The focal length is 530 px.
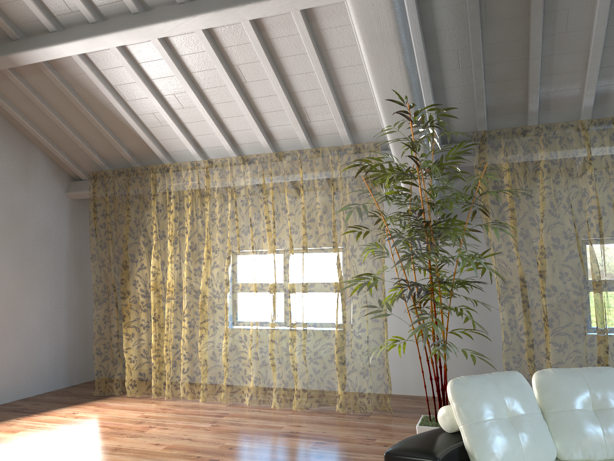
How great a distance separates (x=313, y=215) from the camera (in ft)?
44.1

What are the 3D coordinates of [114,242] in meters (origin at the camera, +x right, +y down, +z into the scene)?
(-5.90, 0.36, 16.29)

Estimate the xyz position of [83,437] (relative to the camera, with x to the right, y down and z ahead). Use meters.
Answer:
(-1.84, 1.70, 4.37)

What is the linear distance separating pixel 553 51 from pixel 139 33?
128 inches

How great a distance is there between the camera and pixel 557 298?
31.9 feet

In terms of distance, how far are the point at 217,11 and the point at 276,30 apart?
0.57m

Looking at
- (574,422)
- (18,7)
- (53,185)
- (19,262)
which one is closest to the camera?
(574,422)

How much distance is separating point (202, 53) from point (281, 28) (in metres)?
0.79

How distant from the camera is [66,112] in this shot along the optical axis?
18.4 ft

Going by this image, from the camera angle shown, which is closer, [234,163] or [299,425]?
[299,425]

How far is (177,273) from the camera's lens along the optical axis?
15.1 meters

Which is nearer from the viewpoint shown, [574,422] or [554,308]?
[574,422]

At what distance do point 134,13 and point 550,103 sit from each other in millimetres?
3577

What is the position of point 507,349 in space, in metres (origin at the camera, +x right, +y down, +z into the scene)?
(3.81, 2.26, 10.10)

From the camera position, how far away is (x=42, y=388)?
613 centimetres

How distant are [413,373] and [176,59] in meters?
3.94

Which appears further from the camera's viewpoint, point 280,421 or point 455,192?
point 280,421

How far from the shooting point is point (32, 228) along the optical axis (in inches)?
241

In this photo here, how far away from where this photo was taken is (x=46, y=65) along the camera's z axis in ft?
16.3

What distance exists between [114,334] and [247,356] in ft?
16.1

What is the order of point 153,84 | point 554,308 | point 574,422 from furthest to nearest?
point 554,308, point 153,84, point 574,422

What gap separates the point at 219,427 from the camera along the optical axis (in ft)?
15.1

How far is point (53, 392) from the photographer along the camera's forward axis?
6194mm
